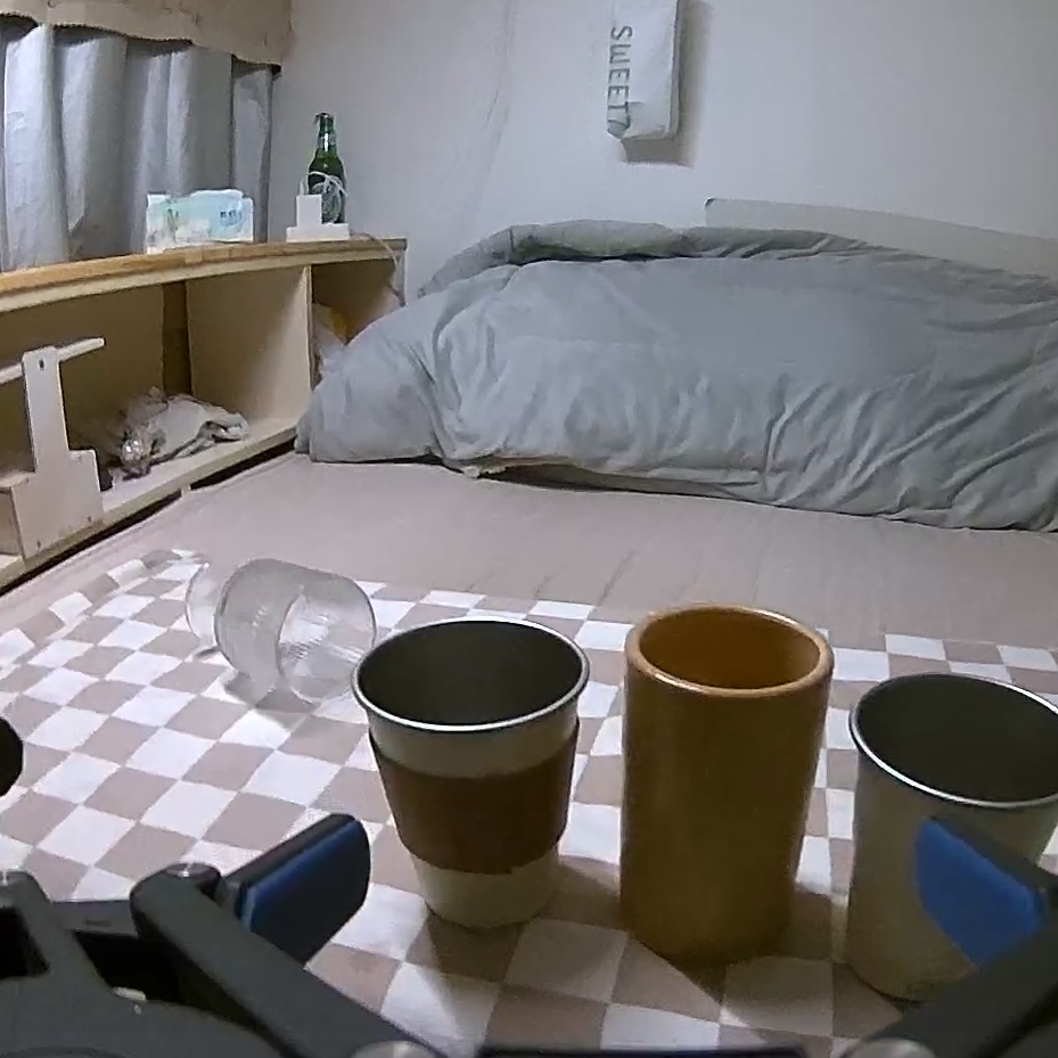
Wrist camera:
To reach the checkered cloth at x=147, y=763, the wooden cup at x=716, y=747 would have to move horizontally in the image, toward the left.
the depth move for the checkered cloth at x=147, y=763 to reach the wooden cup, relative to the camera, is closer
